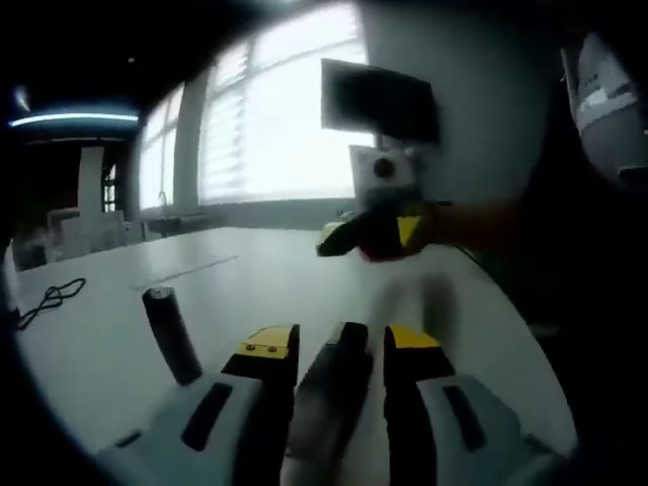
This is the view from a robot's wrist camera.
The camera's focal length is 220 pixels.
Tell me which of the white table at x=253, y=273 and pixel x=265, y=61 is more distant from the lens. Pixel x=265, y=61
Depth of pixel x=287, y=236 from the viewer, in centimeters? Approx. 82.4 centimeters
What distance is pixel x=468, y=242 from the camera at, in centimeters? Approx. 31.7 centimeters
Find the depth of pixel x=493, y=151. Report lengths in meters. Approx. 0.862 meters
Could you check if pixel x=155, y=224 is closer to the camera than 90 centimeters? No
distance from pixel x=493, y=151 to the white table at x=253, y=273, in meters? Approx. 1.263 meters
